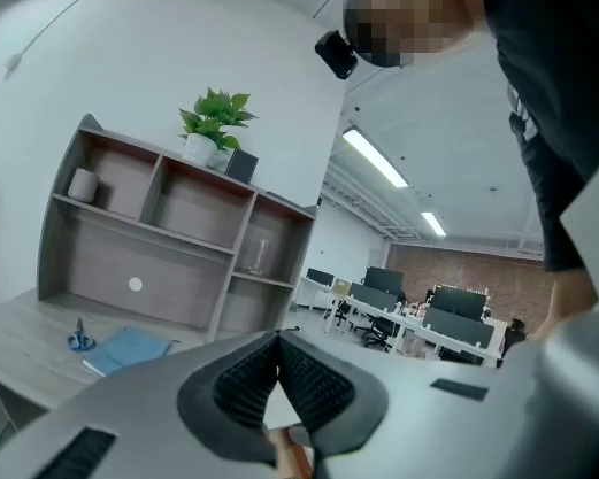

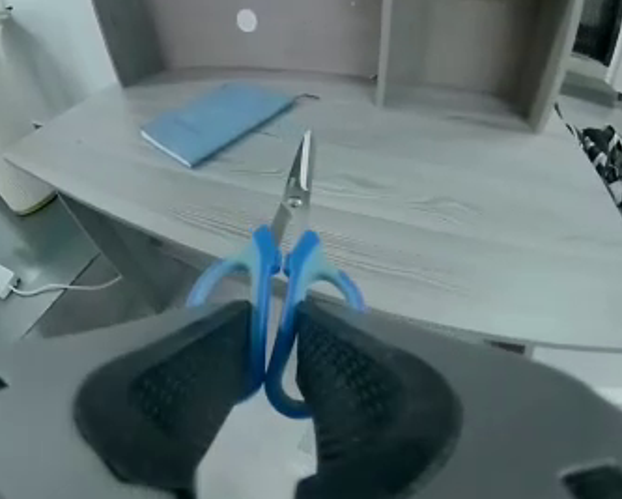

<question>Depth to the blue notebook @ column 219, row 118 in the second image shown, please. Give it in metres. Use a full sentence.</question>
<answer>From where the picture was taken, the blue notebook @ column 219, row 118 in the second image shown is about 0.37 meters away.</answer>
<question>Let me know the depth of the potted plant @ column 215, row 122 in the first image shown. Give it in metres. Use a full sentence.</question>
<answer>The image puts the potted plant @ column 215, row 122 in the first image shown at a depth of 0.44 meters.</answer>
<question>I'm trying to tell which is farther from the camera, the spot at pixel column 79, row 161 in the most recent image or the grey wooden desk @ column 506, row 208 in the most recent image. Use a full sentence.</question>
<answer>Given the spot at pixel column 79, row 161 in the most recent image and the grey wooden desk @ column 506, row 208 in the most recent image, the farther one from the lens is the spot at pixel column 79, row 161 in the most recent image.</answer>
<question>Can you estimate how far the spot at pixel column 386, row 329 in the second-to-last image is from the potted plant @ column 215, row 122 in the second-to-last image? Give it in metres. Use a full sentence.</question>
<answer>In the real scene, the potted plant @ column 215, row 122 in the second-to-last image and the spot at pixel column 386, row 329 in the second-to-last image are separated by 3.24 meters, point to point.</answer>
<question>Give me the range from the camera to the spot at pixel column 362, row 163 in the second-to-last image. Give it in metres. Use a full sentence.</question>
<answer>Measured from the camera, the spot at pixel column 362, row 163 in the second-to-last image is 2.62 meters away.</answer>
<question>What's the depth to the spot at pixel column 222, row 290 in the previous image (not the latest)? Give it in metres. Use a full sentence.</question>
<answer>The z-distance from the camera to the spot at pixel column 222, row 290 in the previous image (not the latest) is 0.51 meters.</answer>
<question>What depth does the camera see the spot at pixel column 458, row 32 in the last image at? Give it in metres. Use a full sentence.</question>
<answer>The camera's distance to the spot at pixel column 458, row 32 in the last image comes out to 0.36 meters.</answer>
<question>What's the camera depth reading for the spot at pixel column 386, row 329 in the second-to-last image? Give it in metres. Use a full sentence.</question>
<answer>The spot at pixel column 386, row 329 in the second-to-last image lies at roughly 2.53 meters from the camera.</answer>
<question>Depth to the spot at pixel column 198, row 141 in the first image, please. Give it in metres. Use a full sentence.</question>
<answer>The range from the camera to the spot at pixel column 198, row 141 in the first image is 0.44 meters.</answer>
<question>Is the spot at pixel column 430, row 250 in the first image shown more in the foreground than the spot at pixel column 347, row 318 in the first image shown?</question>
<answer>no</answer>
